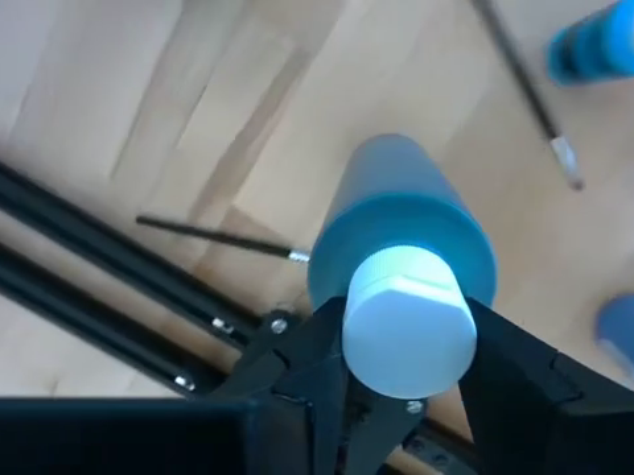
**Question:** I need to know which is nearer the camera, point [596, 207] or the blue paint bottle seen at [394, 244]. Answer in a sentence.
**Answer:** Of point [596, 207] and the blue paint bottle seen at [394, 244], the one in front from the camera's view is the blue paint bottle seen at [394, 244].

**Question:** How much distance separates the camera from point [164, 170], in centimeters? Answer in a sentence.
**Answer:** The camera is separated from point [164, 170] by 28.4 centimeters.

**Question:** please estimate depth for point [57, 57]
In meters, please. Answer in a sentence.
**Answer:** The camera sees point [57, 57] at a depth of 0.273 meters.

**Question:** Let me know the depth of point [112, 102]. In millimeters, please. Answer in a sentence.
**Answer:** In this image, the depth of point [112, 102] is roughly 276 millimeters.

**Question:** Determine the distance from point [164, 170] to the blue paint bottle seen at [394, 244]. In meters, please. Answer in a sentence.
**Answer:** distance from point [164, 170] to the blue paint bottle seen at [394, 244] is roughly 0.218 meters

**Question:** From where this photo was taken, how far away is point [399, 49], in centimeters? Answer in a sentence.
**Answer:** The z-distance from the camera to point [399, 49] is 24.5 centimeters.

